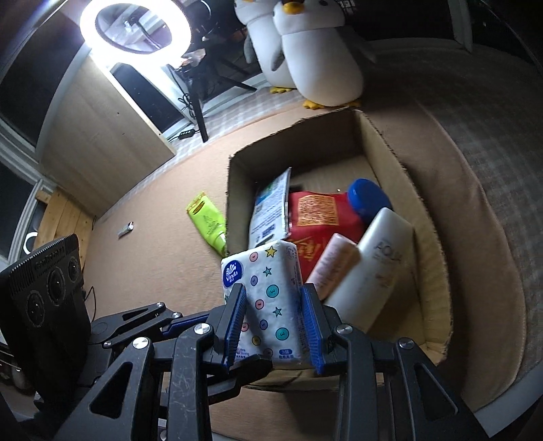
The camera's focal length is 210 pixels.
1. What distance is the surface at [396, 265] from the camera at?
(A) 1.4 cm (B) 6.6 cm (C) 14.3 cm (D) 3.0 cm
C
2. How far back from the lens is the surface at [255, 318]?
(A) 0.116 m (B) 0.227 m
A
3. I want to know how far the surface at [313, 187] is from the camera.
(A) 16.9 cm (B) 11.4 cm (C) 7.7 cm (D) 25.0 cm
D
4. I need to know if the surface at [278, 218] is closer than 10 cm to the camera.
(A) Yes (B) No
B
